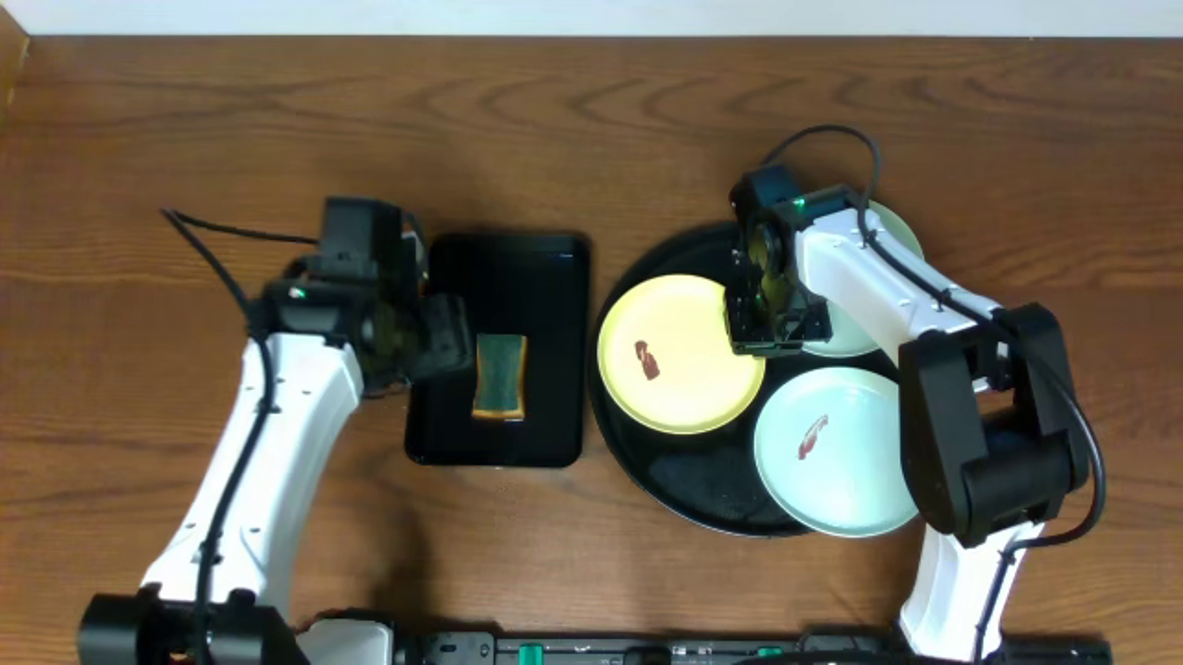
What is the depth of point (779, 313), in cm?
78.9
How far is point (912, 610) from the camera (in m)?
0.668
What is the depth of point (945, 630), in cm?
62.4
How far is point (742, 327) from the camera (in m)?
0.840
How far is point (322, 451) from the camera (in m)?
0.524
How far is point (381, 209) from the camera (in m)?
0.637
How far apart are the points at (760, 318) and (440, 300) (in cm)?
30.8
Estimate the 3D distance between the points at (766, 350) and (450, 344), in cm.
32.0
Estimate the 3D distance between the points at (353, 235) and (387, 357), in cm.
10.1
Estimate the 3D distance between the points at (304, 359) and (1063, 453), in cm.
46.3
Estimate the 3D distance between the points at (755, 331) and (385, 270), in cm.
37.8
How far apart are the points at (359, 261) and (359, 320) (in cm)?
7.2
